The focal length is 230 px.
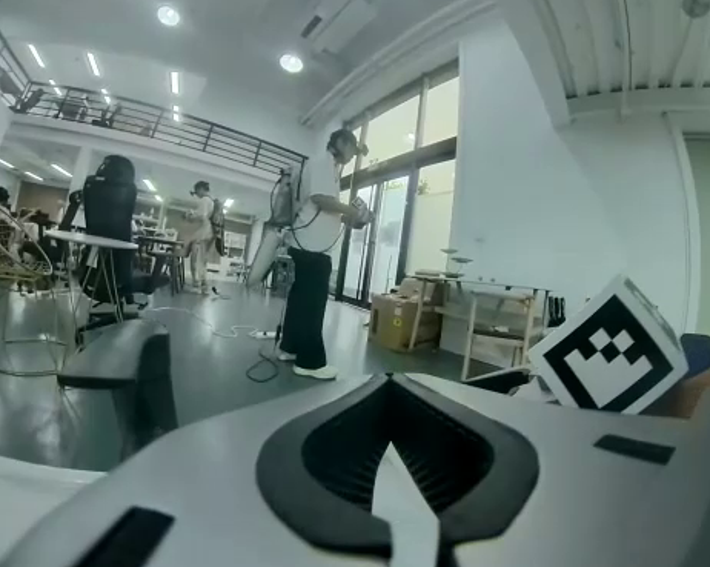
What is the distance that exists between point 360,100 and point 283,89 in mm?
2125

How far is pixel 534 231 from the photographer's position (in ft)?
5.650

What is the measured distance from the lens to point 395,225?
11.737 feet

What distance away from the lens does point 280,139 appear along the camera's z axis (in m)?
5.255

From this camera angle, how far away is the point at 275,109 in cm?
496.8

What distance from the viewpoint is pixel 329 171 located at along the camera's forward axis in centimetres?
135.4

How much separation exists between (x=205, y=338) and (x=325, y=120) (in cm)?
586.6

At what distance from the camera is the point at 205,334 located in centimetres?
176.0

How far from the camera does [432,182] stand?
3.042m

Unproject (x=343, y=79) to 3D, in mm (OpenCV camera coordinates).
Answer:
(-356, -4184, 3775)

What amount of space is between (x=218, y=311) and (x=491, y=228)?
310.9cm

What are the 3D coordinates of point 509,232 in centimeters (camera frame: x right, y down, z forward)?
(149.4, -48.1, 191.9)

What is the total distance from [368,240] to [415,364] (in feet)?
8.709

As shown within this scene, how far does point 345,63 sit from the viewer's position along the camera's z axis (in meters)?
3.739

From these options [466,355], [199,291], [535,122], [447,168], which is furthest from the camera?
[199,291]

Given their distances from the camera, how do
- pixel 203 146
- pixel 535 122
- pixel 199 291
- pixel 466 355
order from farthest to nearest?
pixel 203 146, pixel 199 291, pixel 535 122, pixel 466 355

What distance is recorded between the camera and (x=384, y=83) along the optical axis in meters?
3.649

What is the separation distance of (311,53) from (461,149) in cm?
407.9

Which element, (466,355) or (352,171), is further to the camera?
(352,171)

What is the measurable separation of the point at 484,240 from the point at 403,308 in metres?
1.121

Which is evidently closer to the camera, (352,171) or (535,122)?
(535,122)

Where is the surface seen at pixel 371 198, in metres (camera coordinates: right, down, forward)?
(0.279, -1.559, 4.083)

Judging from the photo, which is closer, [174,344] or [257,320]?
[174,344]
